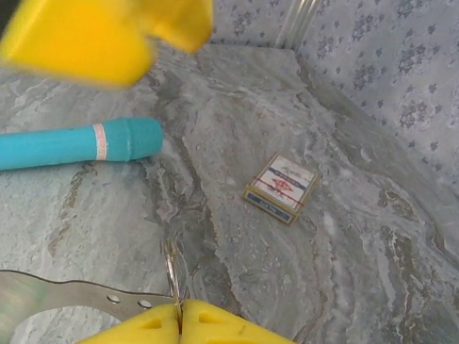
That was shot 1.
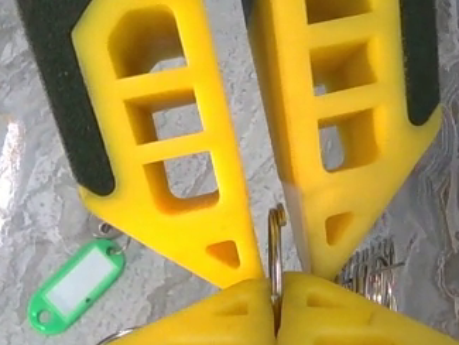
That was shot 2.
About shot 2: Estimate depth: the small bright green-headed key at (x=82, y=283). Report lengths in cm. 25.2
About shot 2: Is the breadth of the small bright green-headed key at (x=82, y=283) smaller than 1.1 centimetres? no
